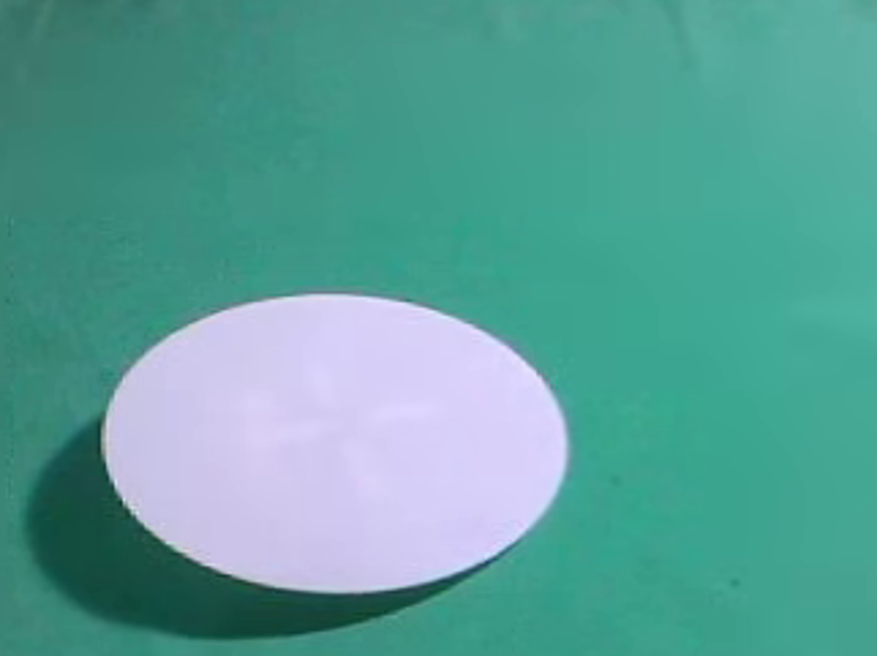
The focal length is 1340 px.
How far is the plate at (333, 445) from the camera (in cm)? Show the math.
Real span: about 11.8 cm
Edge pixels: (102, 443), (567, 443)
Span in the image = 567 - 102 = 465 px
Distance = focal length * real span / span in the image = 1340 * 11.8 / 465 = 34.0 cm
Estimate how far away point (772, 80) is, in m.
0.52
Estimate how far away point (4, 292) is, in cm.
41.9
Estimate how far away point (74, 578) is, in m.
0.32
